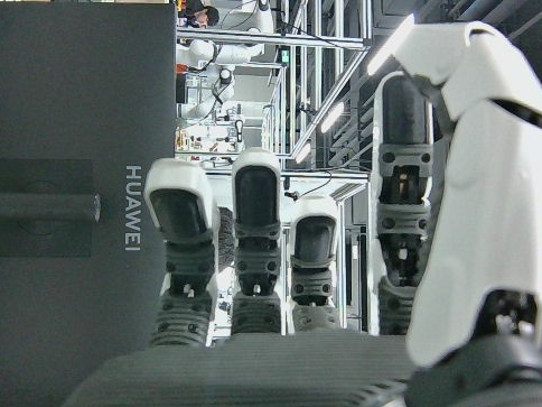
The spot at 21,132 is less than 40cm from camera, true? -> No.
Identify the one closer to the camera: the spot at 519,232 or the spot at 167,43. -> The spot at 519,232.
Is the gap between the camera and the spot at 18,350 smaller than 80cm? -> Yes.
What distance separates the spot at 53,131 from the camera? [centimetres] -> 64.1cm.
Quick one: depth of the spot at 13,394? [centimetres] -> 62.0cm.
